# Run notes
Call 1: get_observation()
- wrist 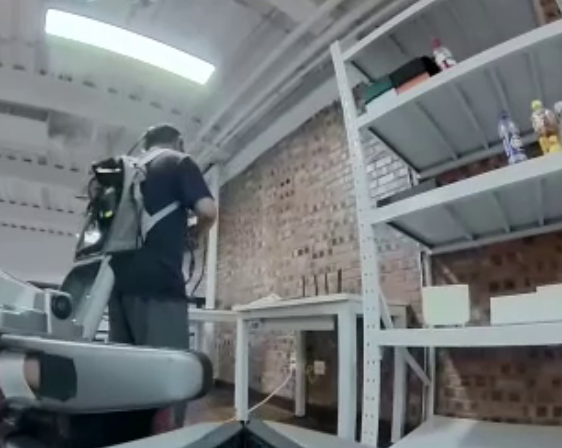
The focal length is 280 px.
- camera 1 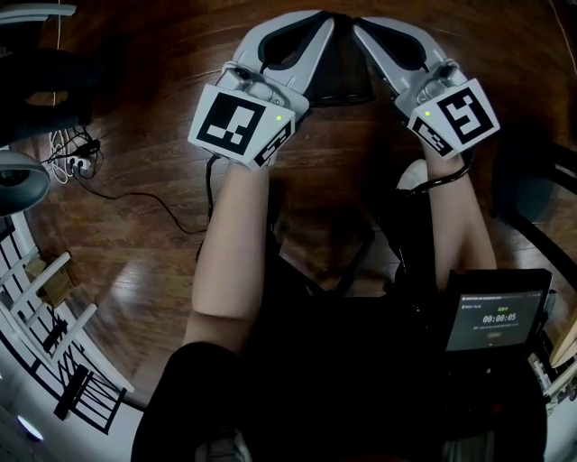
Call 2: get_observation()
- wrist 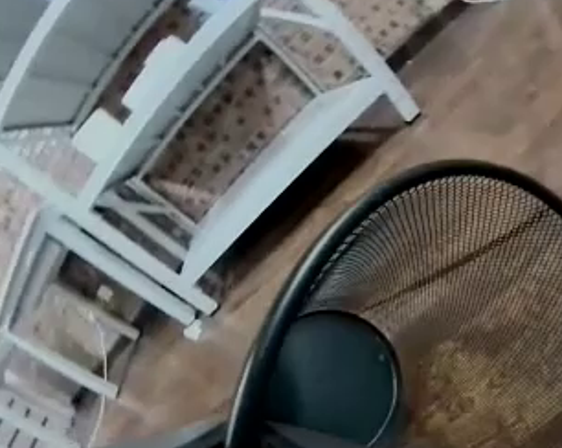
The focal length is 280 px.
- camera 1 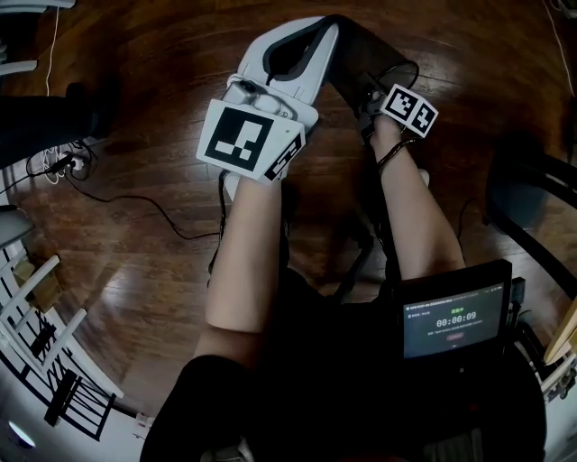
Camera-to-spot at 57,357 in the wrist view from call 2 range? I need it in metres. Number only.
1.03
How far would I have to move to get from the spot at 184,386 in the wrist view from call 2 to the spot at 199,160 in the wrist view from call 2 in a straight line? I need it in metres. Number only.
1.01
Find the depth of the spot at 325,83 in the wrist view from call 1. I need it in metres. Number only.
2.25
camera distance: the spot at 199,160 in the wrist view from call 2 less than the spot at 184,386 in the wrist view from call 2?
no
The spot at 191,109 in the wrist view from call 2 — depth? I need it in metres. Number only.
1.22
